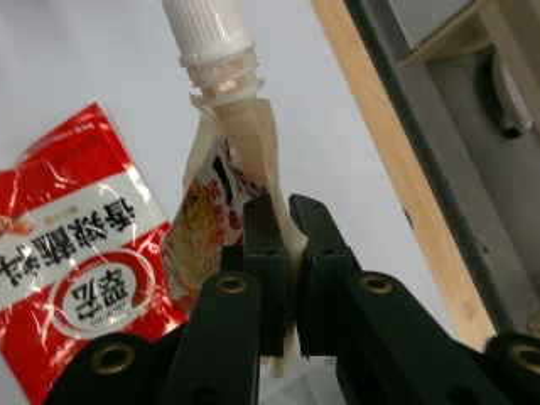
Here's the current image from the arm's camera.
How far is the spot at (x=478, y=157) from where the picture was taken? (Unit: meters)
Answer: 1.59
Tell me the distance from the viewpoint to the spot at (x=95, y=169). (Unit: meters)
Answer: 0.31
How much distance separates the camera from the spot at (x=243, y=73)? (Unit: meters)
Answer: 0.09
Determine the distance from the spot at (x=95, y=169) to the spot at (x=491, y=311). (Unit: meters)
Answer: 1.51
What's the distance from my viewpoint to the spot at (x=429, y=78)? (Unit: meters)
Answer: 1.59
If I'm looking through this camera, how far away is the spot at (x=417, y=245)? (Unit: meters)
Answer: 0.47
